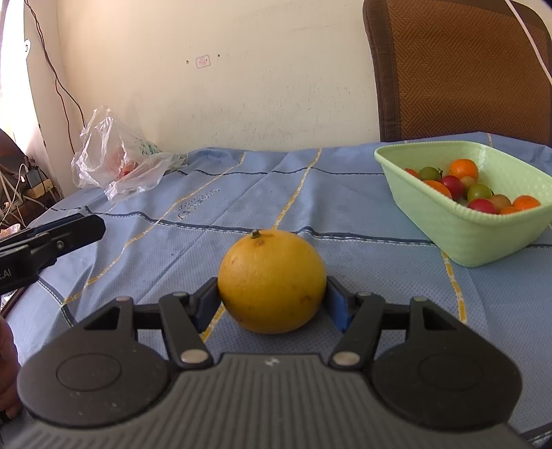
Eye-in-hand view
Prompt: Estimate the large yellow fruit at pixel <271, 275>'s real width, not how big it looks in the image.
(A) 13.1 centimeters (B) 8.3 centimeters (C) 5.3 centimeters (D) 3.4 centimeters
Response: C

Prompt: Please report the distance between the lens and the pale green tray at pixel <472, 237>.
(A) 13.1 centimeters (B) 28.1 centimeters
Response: A

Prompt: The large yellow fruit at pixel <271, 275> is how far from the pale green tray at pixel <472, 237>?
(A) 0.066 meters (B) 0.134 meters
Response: B

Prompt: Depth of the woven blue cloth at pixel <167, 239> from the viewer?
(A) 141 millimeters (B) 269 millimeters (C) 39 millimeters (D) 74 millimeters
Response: B

